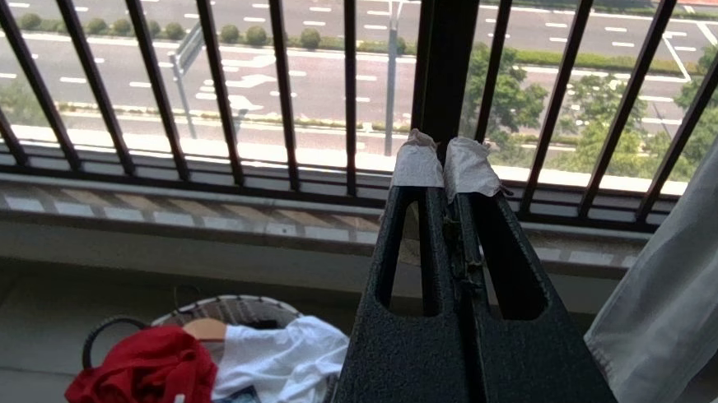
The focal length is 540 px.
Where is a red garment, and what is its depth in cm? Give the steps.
Pixel: (157, 366)
Edges: (67, 390), (211, 390)
Size in pixels = 211 - 67 = 144 px
True size ≈ 22.7 cm
Depth = focal length × true size / size in pixels = 540 × 22.7 / 144 = 85.1 cm
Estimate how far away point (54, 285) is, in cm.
135.2
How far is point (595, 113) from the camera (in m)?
1.03
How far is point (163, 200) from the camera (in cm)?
121.7
